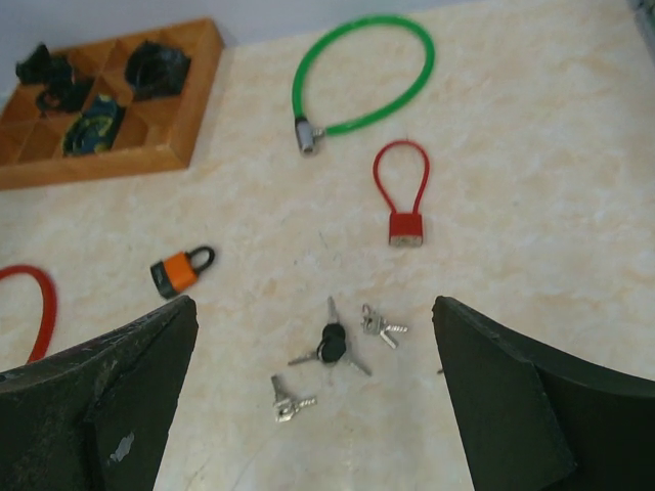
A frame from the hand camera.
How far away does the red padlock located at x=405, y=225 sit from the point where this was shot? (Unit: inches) 15.9 in
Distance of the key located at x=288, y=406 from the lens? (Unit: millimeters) 366 mm
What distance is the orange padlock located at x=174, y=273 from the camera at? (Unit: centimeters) 44.4 cm
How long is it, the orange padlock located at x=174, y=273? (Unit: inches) 2.8 in
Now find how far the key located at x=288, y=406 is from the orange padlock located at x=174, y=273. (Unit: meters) 0.194 m
